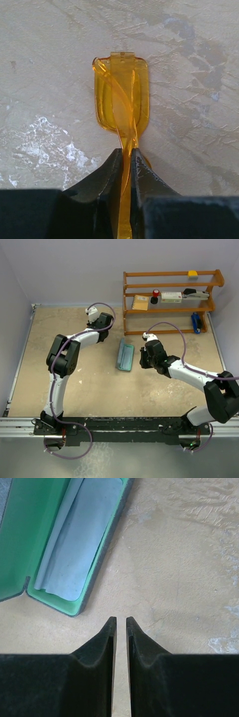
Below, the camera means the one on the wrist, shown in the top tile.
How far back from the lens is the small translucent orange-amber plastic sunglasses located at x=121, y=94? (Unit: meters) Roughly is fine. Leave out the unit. 0.17
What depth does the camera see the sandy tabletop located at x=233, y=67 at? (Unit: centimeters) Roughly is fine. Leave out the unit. 19
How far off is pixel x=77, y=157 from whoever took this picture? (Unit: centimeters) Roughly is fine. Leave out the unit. 17
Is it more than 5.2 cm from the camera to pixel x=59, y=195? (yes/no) no
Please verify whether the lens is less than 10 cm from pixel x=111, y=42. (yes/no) no
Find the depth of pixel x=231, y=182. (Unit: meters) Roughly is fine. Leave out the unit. 0.17
